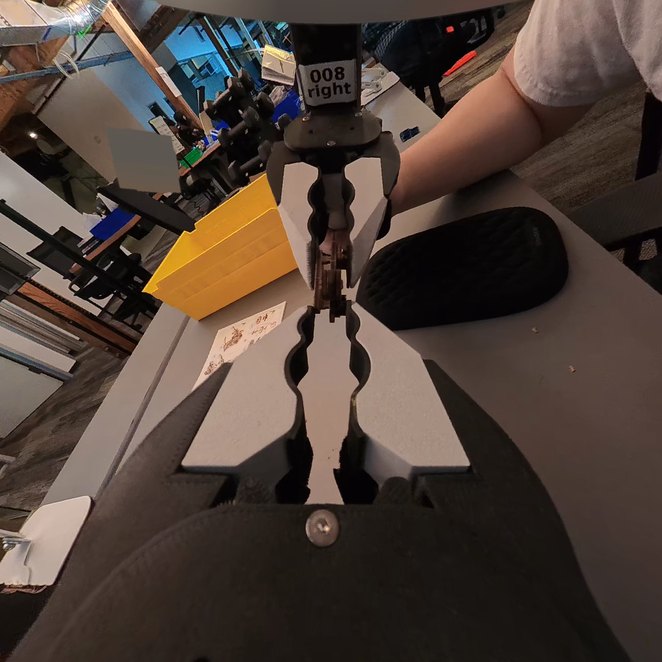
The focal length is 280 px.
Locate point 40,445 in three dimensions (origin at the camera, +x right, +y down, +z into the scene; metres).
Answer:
(-2.638, 1.038, 2.553)

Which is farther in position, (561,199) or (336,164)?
(561,199)

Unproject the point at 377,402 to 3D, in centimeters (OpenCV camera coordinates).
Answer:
(1.3, 2.0, 7.9)

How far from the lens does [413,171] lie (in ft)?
1.057

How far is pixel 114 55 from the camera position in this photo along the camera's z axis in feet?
16.325

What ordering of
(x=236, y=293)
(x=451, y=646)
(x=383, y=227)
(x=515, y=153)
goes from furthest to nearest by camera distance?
1. (x=236, y=293)
2. (x=515, y=153)
3. (x=383, y=227)
4. (x=451, y=646)

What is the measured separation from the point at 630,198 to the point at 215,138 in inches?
183.22

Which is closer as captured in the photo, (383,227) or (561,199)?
(383,227)

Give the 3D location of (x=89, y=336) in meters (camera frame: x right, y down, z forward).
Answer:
(-2.098, 0.046, 2.438)

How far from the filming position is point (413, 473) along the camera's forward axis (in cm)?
6.3

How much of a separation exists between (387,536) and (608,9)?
0.366 m

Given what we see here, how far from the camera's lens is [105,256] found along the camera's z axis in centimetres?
210.3

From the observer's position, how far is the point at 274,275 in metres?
0.469

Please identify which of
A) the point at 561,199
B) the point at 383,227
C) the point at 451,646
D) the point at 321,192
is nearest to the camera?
the point at 451,646

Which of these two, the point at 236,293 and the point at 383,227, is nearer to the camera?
the point at 383,227

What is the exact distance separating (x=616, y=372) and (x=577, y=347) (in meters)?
0.025

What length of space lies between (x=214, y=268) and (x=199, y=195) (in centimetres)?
470.0

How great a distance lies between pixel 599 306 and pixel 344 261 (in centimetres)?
18.4

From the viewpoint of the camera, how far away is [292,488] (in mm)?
226

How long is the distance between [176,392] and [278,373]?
40.3cm

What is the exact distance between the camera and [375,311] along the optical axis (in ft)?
0.921

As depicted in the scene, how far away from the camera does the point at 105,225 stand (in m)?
1.946

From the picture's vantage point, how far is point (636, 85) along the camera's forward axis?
1.360 meters
